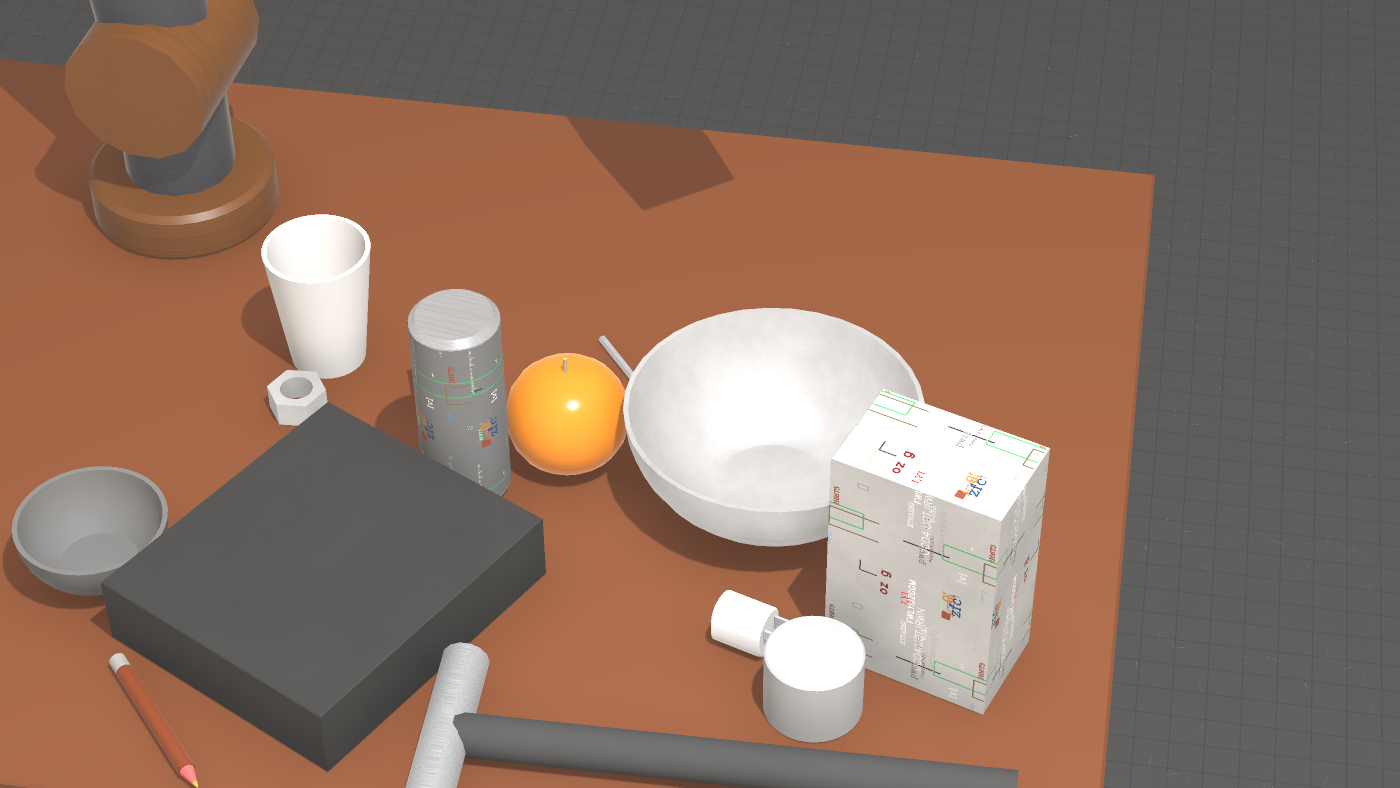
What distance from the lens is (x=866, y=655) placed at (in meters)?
1.572

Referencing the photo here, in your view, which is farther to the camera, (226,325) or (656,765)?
(226,325)

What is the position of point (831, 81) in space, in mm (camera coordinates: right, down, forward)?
(151, -358, 3206)

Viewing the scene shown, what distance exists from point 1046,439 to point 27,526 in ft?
2.009

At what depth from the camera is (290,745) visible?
153.6cm

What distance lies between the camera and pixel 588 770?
59.67 inches

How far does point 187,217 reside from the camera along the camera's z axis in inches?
72.04

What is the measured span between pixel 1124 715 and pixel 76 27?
154.3cm

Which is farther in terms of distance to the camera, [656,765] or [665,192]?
[665,192]

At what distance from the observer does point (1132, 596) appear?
102.55 inches

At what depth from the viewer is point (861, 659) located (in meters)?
1.526

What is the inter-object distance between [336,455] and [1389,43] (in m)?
1.956

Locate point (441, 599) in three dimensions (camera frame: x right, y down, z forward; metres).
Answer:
(-0.144, 0.114, 1.558)

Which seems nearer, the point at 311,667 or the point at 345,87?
the point at 311,667

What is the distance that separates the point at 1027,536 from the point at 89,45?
67.7 centimetres

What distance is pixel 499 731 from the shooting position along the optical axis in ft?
4.970

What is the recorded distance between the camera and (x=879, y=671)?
157.5cm
